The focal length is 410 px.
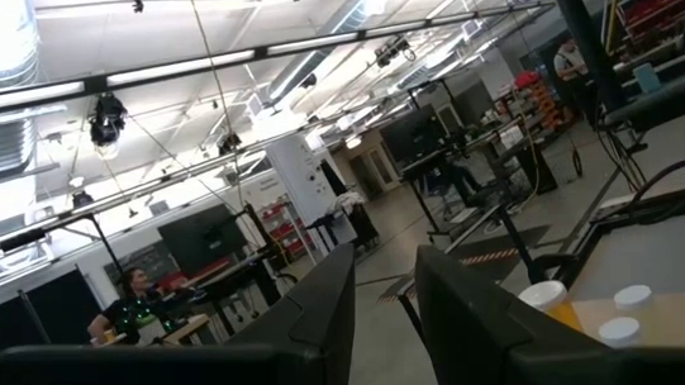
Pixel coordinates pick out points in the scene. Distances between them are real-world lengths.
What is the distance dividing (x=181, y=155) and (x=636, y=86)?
163.08 inches

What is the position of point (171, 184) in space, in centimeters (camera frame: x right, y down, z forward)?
(-167.8, -8.2, 404.9)

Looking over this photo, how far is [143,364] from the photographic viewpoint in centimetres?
3.5

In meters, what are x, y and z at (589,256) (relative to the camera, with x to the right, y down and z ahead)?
(0.423, 0.109, 0.692)

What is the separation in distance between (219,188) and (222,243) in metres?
1.364

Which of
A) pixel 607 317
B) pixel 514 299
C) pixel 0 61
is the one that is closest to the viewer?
pixel 514 299

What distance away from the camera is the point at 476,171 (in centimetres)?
314.3

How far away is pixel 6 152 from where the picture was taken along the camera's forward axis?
2691 mm

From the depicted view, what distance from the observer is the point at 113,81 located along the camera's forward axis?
2.259 meters

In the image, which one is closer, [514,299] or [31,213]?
[514,299]

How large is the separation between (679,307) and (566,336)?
1.538 feet

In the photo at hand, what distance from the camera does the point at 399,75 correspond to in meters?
4.300

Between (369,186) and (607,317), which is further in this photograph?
(369,186)

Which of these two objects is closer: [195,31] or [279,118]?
[195,31]

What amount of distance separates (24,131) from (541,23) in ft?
13.273

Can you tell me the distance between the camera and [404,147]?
3054 millimetres

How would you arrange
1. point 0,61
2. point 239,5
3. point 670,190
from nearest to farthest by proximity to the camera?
point 670,190, point 0,61, point 239,5

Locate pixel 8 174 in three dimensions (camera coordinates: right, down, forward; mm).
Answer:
(-2345, -129, 2886)

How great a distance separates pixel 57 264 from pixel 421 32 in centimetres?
397.2

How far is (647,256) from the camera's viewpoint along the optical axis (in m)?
0.599

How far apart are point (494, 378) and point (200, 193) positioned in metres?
4.370

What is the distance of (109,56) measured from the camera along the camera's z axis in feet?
9.322

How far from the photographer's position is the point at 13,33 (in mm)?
1939
